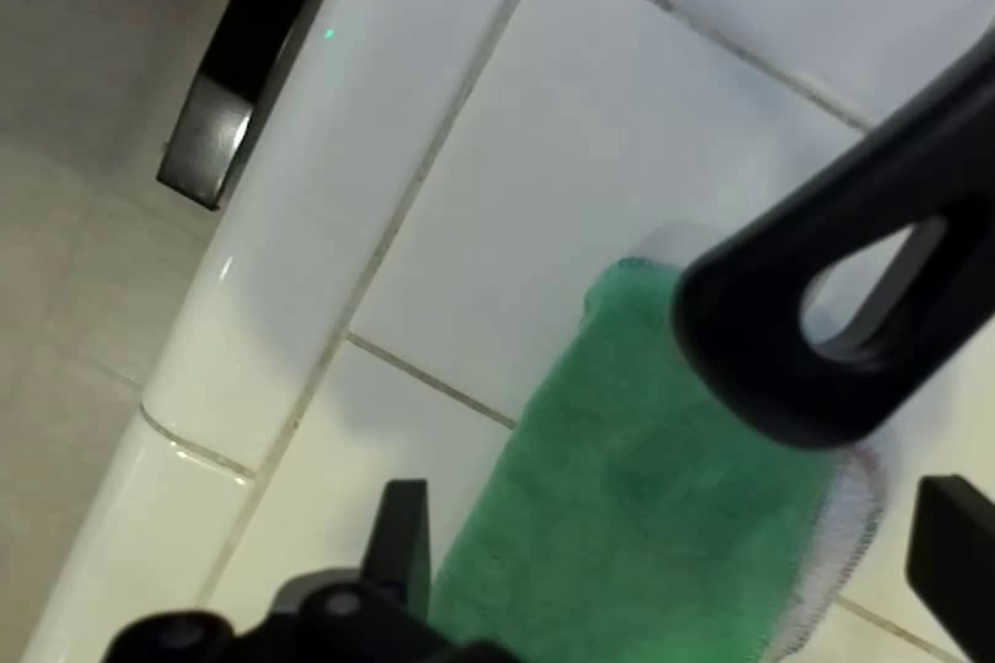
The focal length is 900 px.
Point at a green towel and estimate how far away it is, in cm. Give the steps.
Location: (624, 560)
Endpoints: (516, 430), (795, 577)
Size in the image = sqrt((795 - 516)^2 + (577 - 430)^2) = 315 px
Real size: about 8.9 cm
Depth = focal length * real size / size in the image = 900 * 8.9 / 315 = 25.4 cm
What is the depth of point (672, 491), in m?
0.239
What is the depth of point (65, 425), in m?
1.258
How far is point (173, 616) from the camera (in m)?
0.108
